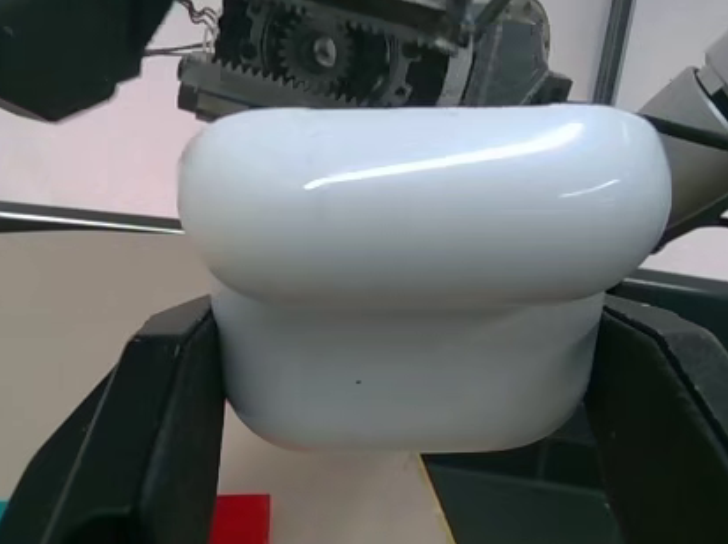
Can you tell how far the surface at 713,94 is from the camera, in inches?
About 11.9 inches.

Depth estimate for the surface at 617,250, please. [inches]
About 3.0 inches.

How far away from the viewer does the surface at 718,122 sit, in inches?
About 11.6 inches.

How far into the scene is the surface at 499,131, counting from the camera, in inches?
About 3.0 inches.

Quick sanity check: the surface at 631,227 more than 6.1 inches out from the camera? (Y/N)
N.

